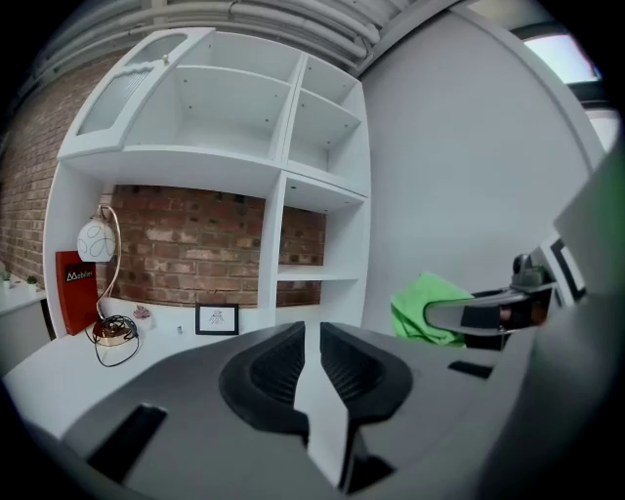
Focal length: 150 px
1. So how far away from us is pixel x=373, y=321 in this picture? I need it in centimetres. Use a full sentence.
Pixel x=373, y=321 lies at roughly 76.9 centimetres from the camera.
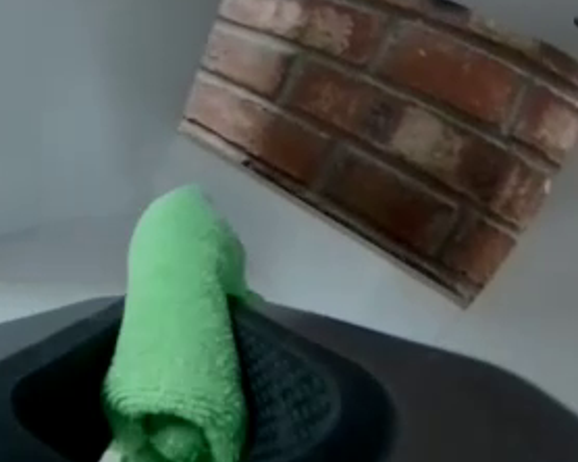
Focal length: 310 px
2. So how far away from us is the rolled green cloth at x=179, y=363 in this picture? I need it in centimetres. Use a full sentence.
The rolled green cloth at x=179, y=363 lies at roughly 7.3 centimetres from the camera.
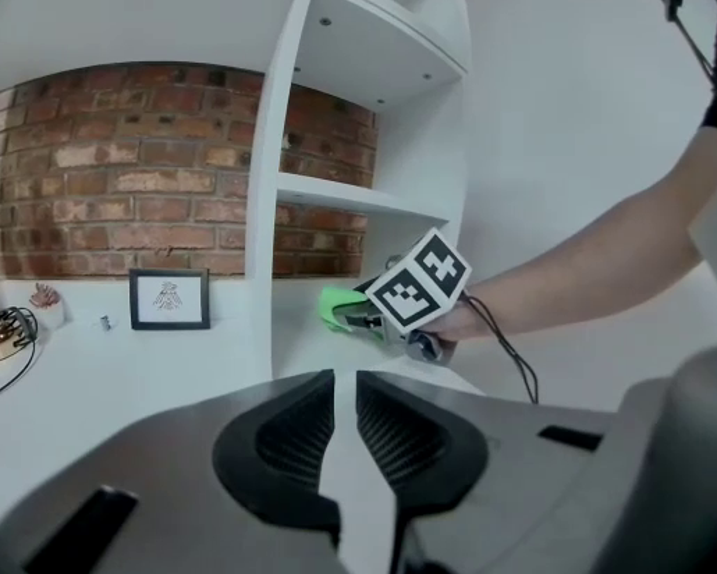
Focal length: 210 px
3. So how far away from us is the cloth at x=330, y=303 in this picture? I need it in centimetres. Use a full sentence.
The cloth at x=330, y=303 lies at roughly 33.5 centimetres from the camera.
